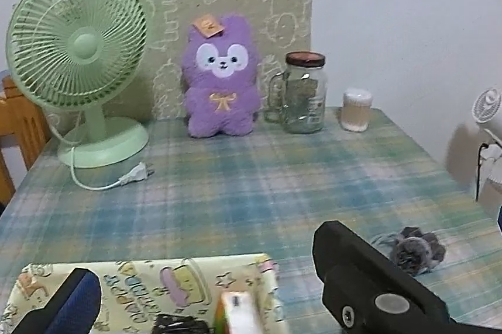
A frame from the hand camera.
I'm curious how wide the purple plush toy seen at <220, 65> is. Roughly 12.8 cm.
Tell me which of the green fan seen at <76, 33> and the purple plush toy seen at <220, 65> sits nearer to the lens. Looks like the green fan.
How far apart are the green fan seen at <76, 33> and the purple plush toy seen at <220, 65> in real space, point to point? 26.1 cm
